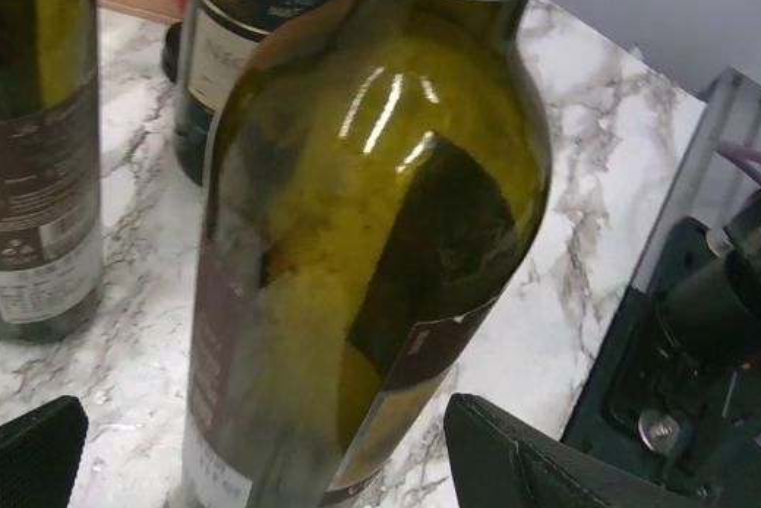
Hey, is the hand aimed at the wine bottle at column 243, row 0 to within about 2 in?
yes
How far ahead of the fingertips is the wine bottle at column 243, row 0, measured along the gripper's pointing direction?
19.5 cm
